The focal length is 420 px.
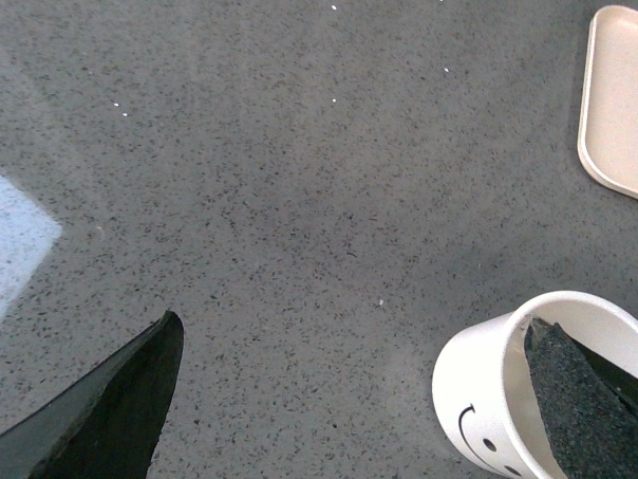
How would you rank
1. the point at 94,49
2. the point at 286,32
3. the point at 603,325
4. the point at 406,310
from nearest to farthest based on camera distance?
the point at 603,325 → the point at 406,310 → the point at 94,49 → the point at 286,32

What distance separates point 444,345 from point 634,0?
0.44 meters

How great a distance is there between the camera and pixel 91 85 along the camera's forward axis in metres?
0.31

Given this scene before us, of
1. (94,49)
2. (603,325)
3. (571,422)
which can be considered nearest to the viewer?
(571,422)

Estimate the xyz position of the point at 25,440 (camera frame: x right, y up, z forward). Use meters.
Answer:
(-0.043, -0.030, 0.061)

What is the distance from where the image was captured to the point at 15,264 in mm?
252

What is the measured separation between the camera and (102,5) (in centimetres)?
34.1

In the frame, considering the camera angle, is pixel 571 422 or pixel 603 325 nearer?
pixel 571 422

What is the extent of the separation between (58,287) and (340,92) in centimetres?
24.6

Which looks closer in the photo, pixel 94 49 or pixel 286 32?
pixel 94 49

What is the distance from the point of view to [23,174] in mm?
275

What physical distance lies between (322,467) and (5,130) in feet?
0.99

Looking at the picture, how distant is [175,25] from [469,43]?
25.9 cm

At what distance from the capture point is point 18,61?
1.011 ft

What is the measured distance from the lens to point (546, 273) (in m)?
0.31

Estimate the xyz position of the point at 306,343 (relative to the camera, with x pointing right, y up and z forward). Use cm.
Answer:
(-0.8, -6.4, 26.2)

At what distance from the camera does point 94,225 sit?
26.8 cm

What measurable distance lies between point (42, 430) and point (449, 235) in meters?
0.28

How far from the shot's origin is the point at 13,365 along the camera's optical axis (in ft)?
0.76

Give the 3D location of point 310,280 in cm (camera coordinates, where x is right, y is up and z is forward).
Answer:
(-0.6, -2.7, 27.7)

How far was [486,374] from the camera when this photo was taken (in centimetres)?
19.3

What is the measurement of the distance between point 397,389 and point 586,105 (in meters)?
0.29

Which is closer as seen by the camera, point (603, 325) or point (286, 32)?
point (603, 325)
